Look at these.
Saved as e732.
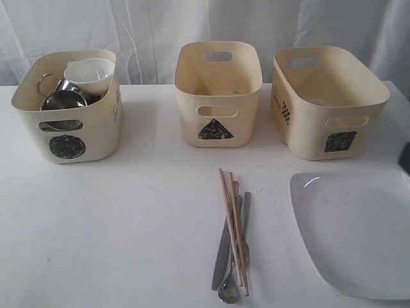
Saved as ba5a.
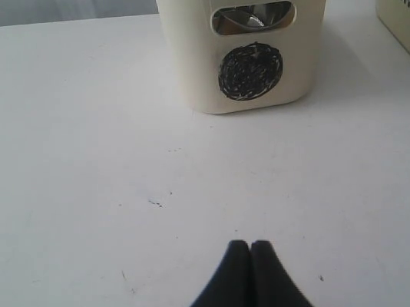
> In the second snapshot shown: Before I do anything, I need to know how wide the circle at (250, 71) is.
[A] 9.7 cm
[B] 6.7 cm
B
